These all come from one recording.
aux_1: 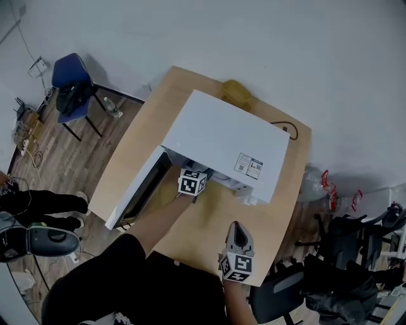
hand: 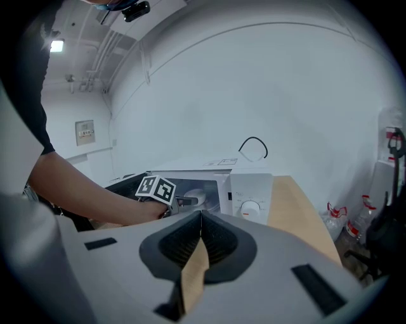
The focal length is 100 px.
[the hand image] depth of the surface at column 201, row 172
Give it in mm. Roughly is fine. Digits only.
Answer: 242
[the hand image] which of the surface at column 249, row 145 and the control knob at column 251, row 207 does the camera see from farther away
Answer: surface at column 249, row 145
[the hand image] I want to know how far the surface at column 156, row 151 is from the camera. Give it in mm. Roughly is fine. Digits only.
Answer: 1081
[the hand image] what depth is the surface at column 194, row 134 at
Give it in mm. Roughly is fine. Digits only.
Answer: 804
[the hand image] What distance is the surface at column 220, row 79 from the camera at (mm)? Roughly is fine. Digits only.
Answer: 592
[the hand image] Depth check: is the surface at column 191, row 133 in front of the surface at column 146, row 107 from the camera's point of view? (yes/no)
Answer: Yes.
